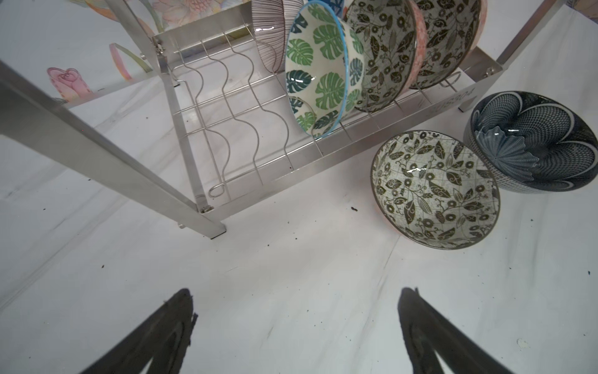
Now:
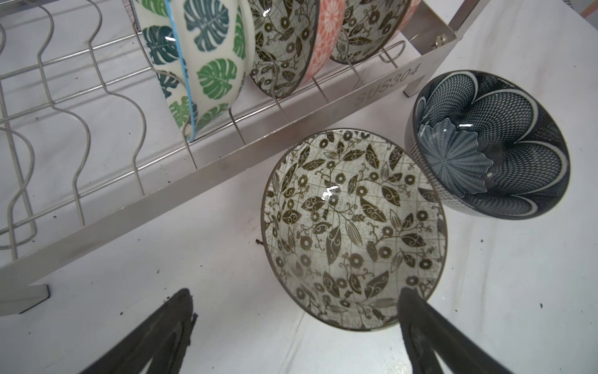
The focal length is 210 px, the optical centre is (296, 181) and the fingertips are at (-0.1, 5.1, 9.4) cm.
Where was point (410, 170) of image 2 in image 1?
[470, 158]
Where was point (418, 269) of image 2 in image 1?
[478, 221]
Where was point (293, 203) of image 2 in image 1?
[381, 181]
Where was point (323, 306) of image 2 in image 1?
[411, 242]
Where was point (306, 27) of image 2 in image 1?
[387, 66]
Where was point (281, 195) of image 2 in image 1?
[376, 173]
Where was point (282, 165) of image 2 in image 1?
[381, 152]
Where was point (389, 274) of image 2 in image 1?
[455, 229]
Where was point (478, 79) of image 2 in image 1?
[522, 96]
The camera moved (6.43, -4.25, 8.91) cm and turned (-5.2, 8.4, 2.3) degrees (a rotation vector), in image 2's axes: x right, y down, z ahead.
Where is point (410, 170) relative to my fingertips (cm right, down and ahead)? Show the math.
Match in image 1: (470, 158)
Lens distortion: small
With the camera's turn undone = (470, 158) rotated by (5.2, -8.4, -2.3) degrees = (424, 136)
Parallax in y = 136 - 170 = -34 px
Pixels from centre = 136 - 181 = -45 px
Depth = (focal length * move down - pixels from centre * move ahead) / parallax = (210 * (-4.25) - (-45) * 8.91) / (-34) = (-892.5 - (-400.95)) / (-34) = -491.55 / (-34) = 14.5 cm
Right of the camera = (x - centre x) * depth / focal length = (410 - 296) * 14.5 / 210 = 7.9 cm
Down from the camera = (y - centre y) * depth / focal length = (170 - 181) * 14.5 / 210 = -0.8 cm
Offset = (right, down, depth) - fingertips = (7.9, -0.8, 14.5) - (-0.1, 5.1, 9.4) = (8.0, -5.9, 5.1) cm
Would closing now pinch that exact spot? no
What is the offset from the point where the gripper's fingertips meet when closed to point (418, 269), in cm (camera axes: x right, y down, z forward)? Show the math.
Match in image 1: (478, 221)
Lens distortion: small
With the camera's turn undone = (478, 221) rotated by (5.2, -8.4, -2.3) degrees = (429, 193)
Parallax in y = 193 - 269 = -76 px
Pixels from centre = 193 - 181 = 12 px
Depth = (focal length * move down - pixels from centre * move ahead) / parallax = (210 * (-4.25) - 12 * 8.91) / (-76) = (-892.5 - 106.92) / (-76) = -999.42 / (-76) = 13.2 cm
Right of the camera: about 7.8 cm
Down from the camera: about 5.1 cm
Offset = (right, down, depth) - fingertips = (7.8, 5.1, 13.2) - (-0.1, 5.1, 9.4) = (7.9, 0.0, 3.8) cm
Would closing now pinch that exact spot? no
